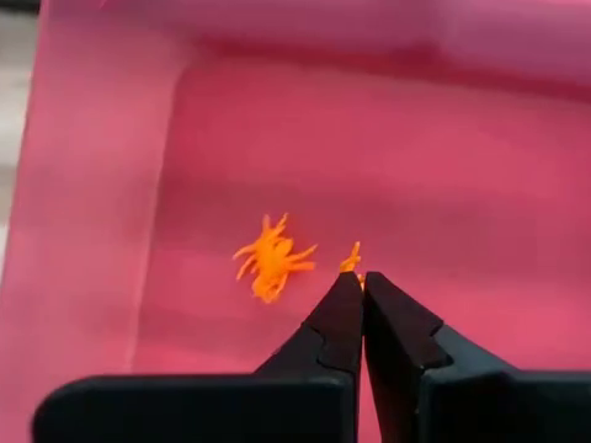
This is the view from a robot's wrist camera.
3D dist the surface at column 134, row 318 to the surface at column 149, row 304: 0.9 cm
pixel of the orange scrap: column 353, row 260
the spiky orange spider located at column 269, row 261 range from camera: 16.8 cm
the surface at column 483, row 229 observed depth: 16.3 cm
